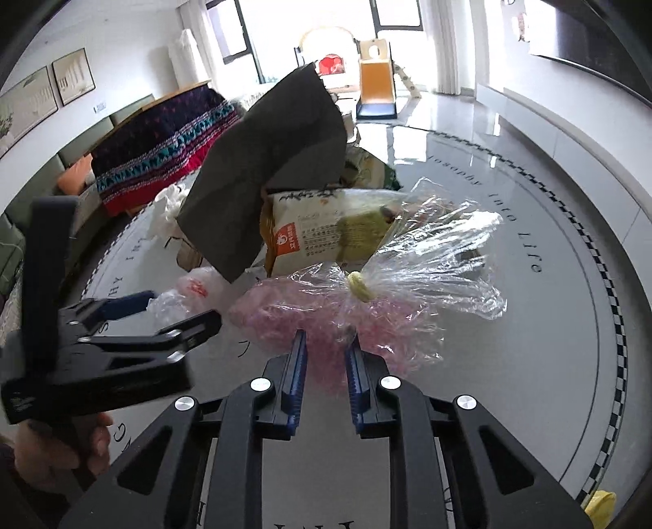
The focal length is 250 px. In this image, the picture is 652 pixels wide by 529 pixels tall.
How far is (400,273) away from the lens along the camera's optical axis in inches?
5.03

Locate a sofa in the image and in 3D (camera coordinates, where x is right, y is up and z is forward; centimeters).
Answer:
(163, 147), at (-85.1, 67.1, 98.9)

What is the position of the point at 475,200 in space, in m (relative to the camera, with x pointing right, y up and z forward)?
(0.185, 0.091, 0.259)

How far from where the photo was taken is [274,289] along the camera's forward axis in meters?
0.139

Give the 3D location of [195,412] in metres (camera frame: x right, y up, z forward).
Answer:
(-0.039, -0.042, 0.060)

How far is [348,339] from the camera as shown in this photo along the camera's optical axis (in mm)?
119

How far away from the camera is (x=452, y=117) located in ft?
5.617

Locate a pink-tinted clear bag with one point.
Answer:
[285,309]

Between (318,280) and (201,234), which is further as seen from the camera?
(201,234)

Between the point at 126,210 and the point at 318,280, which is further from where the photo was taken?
the point at 126,210

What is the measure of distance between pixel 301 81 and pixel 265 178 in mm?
110

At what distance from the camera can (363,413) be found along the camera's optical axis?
2.65 inches

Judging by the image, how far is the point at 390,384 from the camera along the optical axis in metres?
0.075

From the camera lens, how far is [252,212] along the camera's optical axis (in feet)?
0.742

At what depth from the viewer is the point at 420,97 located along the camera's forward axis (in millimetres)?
2248

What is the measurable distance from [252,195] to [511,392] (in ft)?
0.909

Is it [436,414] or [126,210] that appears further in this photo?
[126,210]

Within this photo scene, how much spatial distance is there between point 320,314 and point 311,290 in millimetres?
15

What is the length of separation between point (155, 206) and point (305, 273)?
0.282 meters
